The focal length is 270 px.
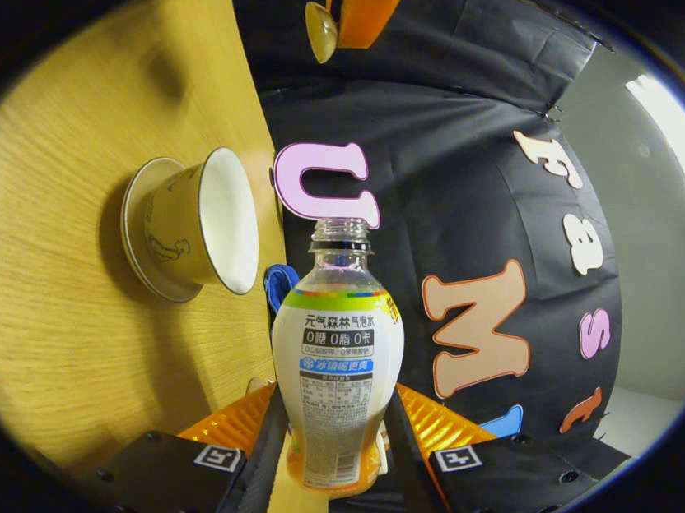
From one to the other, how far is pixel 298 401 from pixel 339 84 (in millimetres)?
919

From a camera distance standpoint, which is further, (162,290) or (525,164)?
(525,164)

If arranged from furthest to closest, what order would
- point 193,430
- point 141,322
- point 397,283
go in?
1. point 397,283
2. point 141,322
3. point 193,430

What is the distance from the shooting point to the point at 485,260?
2.169 ft

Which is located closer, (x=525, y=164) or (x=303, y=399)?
(x=303, y=399)

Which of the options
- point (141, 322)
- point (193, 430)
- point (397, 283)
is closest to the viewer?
point (193, 430)

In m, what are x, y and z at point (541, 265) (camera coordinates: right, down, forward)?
(0.629, 0.021, 0.659)

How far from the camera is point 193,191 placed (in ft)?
0.255

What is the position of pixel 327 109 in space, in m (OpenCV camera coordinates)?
(-0.045, -0.511, 0.687)

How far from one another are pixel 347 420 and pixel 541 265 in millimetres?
846

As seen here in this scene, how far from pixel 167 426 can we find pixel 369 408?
0.098 m

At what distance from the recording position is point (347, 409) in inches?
3.56

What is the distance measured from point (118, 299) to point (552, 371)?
3.214 ft

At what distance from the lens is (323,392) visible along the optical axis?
0.294 ft

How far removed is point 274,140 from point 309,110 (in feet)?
0.500

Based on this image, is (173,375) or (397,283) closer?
(173,375)

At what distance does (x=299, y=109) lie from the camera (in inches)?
26.86

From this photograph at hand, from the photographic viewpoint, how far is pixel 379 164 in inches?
27.31

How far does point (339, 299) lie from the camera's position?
0.327 ft

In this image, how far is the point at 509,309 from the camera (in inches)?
24.28

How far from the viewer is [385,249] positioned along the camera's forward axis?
672 millimetres

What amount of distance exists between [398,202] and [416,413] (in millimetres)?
653

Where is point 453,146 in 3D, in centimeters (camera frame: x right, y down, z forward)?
(33.6, -38.4, 68.8)
